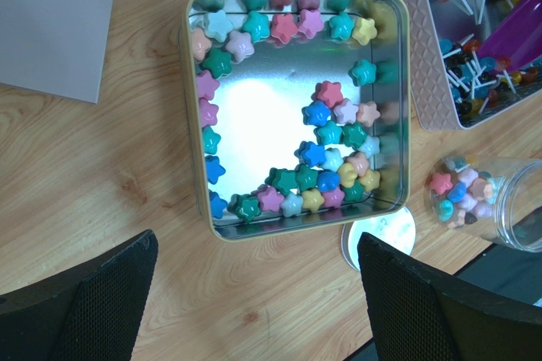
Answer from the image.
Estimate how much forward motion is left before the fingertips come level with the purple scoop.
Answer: 26.5cm along the approach axis.
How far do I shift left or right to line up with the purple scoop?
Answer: From here, 27.4cm to the right.
